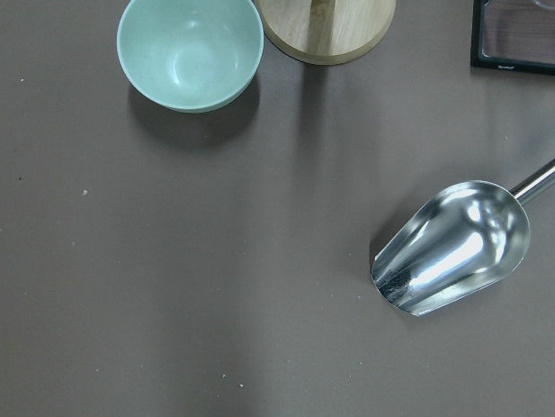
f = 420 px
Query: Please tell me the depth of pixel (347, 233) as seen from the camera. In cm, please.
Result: approximately 42.0 centimetres
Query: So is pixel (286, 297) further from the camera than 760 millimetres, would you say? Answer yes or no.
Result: no
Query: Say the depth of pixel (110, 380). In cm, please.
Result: approximately 40.4 centimetres
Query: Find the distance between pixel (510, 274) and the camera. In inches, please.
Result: approximately 16.4 inches
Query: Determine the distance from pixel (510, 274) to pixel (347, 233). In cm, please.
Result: approximately 16.9 centimetres
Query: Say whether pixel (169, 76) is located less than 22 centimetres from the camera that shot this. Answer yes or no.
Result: no
